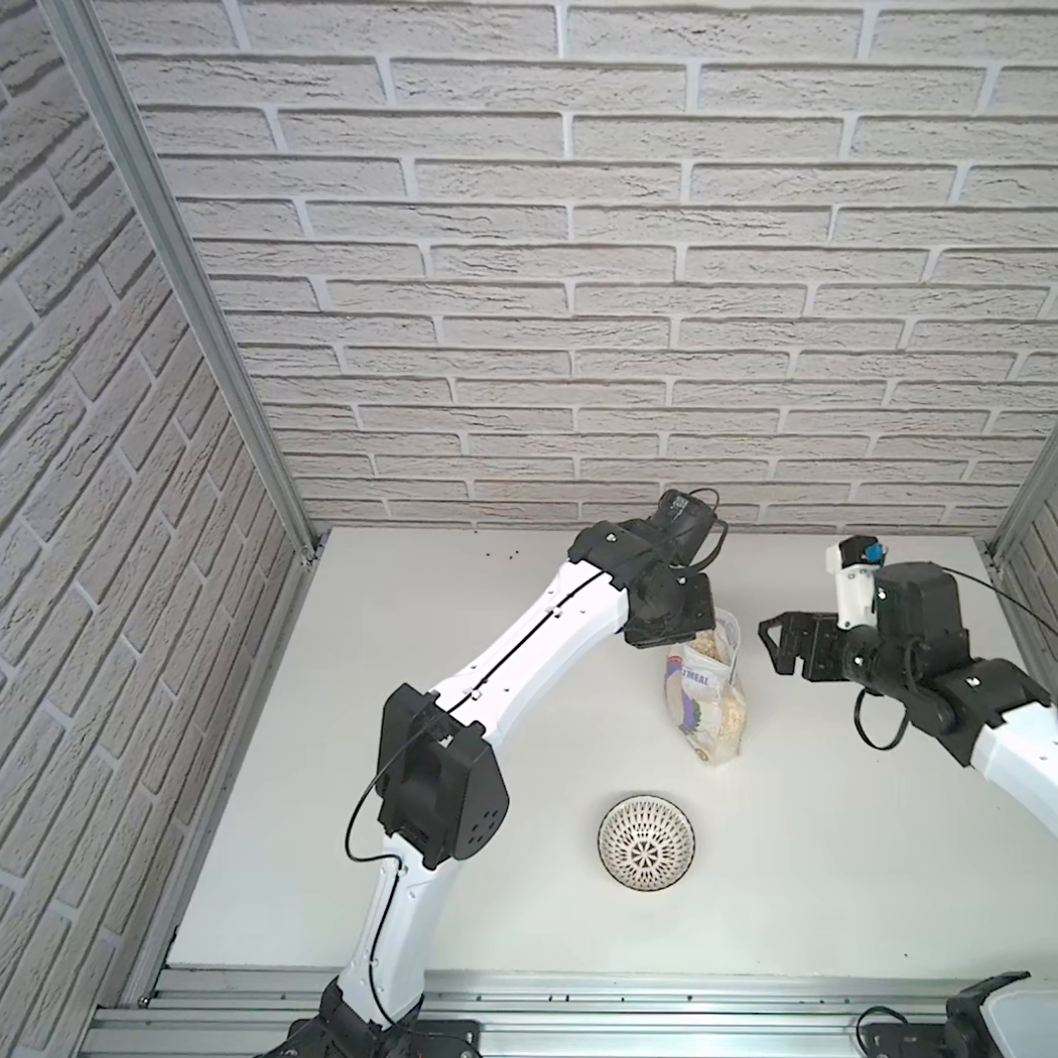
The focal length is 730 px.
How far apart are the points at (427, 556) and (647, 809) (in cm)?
59.0
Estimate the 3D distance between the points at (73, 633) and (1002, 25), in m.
1.102
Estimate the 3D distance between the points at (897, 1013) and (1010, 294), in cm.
87.0
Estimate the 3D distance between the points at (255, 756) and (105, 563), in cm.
33.9
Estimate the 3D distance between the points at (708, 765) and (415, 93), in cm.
83.9
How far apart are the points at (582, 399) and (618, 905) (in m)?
0.676
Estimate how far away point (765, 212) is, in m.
0.858
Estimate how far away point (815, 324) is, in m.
0.967
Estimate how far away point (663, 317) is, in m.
0.954
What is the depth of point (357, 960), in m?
0.636
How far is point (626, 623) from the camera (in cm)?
64.4
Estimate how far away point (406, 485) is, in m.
1.172
